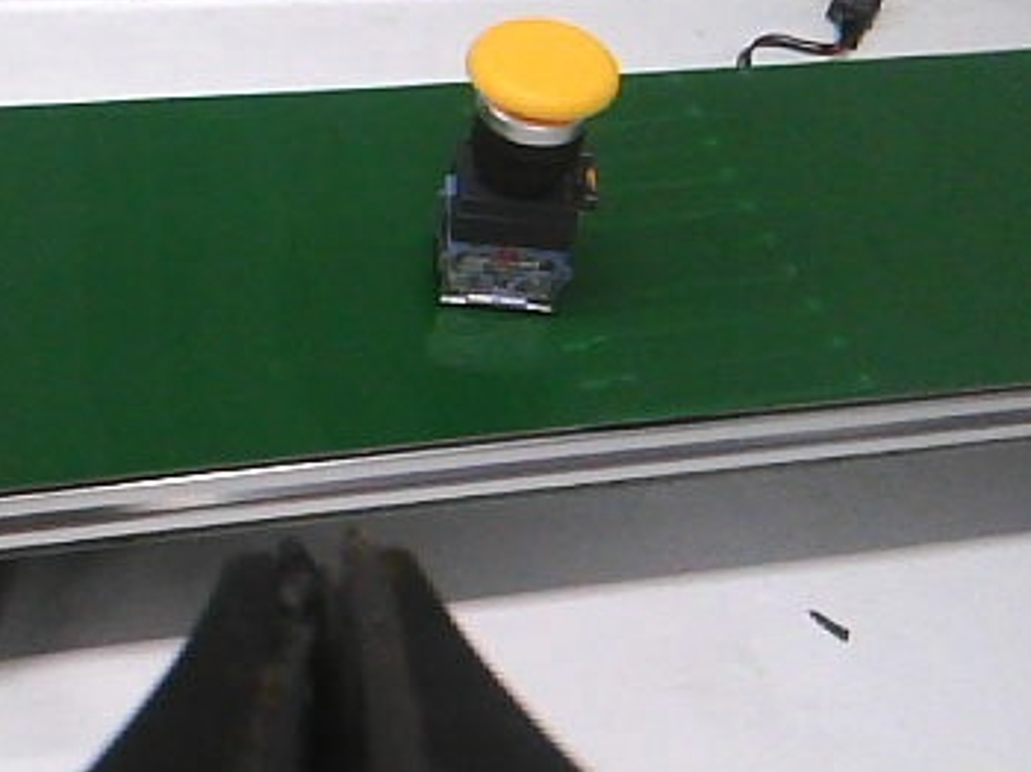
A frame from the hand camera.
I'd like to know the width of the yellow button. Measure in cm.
3.7 cm
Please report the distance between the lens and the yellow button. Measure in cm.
35.7 cm
